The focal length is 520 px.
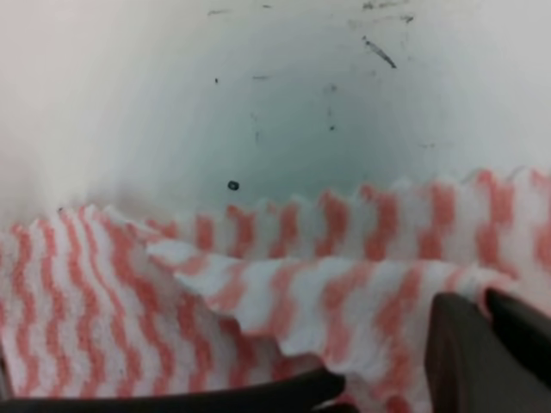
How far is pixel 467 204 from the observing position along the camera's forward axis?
137mm

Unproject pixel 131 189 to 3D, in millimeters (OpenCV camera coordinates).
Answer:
(-47, -11, 183)

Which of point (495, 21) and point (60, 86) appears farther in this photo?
point (60, 86)

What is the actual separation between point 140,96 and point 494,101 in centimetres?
11.5

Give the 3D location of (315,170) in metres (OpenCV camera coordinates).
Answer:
(0.015, -0.016, 0.160)

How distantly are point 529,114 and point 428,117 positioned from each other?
0.03 meters

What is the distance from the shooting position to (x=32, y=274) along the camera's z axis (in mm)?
179

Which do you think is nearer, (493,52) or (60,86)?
(493,52)

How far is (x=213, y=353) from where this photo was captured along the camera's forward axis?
15.5cm

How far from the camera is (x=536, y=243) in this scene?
0.13 m

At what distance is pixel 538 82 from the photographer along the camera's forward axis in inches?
5.48

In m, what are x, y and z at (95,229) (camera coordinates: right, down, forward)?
(-0.056, 0.002, 0.174)

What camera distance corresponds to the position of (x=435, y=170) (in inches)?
5.78

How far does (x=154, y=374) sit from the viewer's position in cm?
16.0

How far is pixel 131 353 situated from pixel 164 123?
77mm

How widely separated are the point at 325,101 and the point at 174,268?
2.73 inches

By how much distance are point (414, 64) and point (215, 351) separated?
0.10m

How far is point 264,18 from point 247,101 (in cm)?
2.7

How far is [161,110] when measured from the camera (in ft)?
0.60

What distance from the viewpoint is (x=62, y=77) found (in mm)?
198
